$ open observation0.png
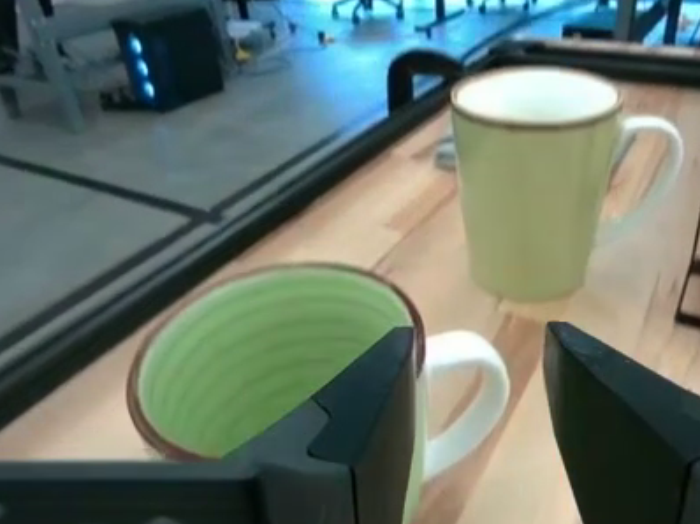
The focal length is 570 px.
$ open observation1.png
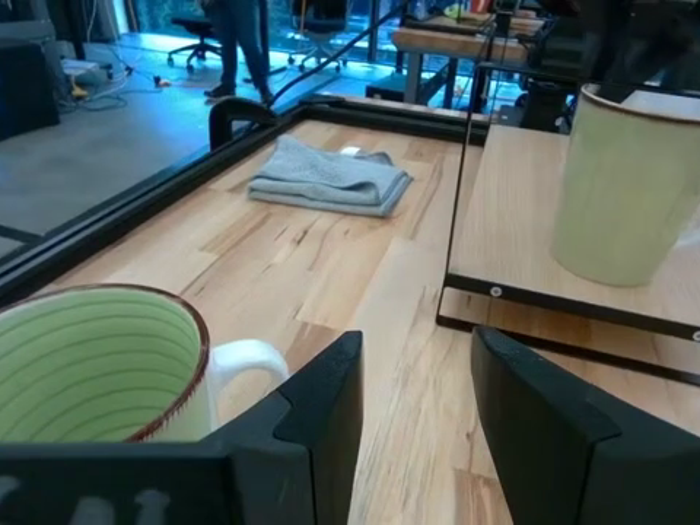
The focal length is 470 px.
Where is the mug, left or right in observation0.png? right
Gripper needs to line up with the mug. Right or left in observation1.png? left
